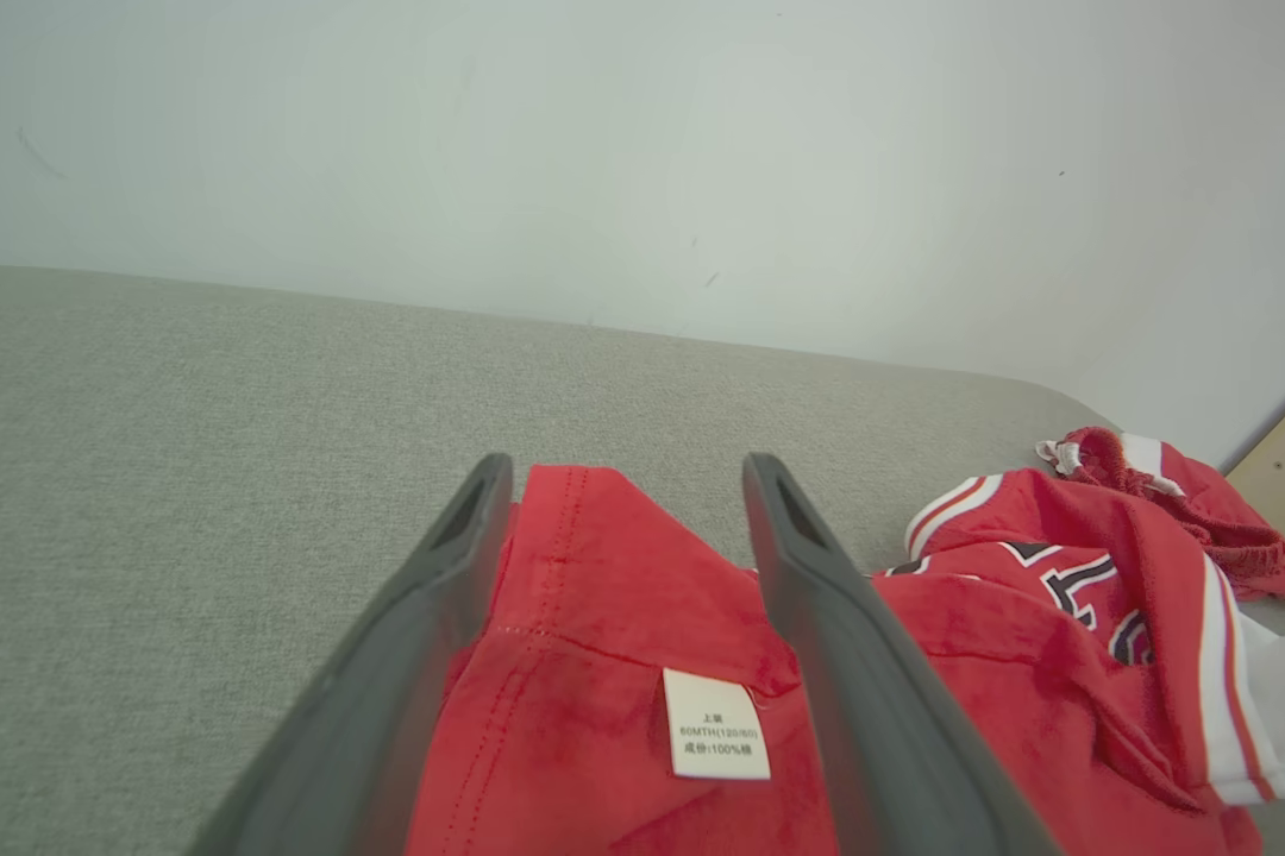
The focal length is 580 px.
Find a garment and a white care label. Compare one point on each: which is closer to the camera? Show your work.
Garment: pixel (1095, 687), depth ≈ 16.7 cm
White care label: pixel (714, 721), depth ≈ 14.6 cm
Comparison: 14.6 < 16.7
Closer to the camera: white care label
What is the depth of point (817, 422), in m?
0.36
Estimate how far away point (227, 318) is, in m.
0.31
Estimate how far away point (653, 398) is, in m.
0.33
